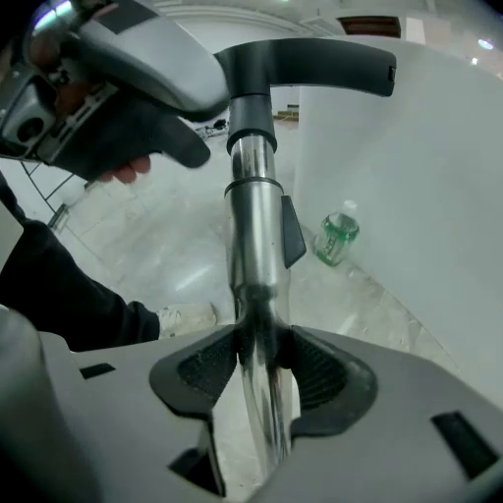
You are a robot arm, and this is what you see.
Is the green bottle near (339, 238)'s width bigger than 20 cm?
nope
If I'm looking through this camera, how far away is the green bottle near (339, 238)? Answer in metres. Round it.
approx. 0.37 m
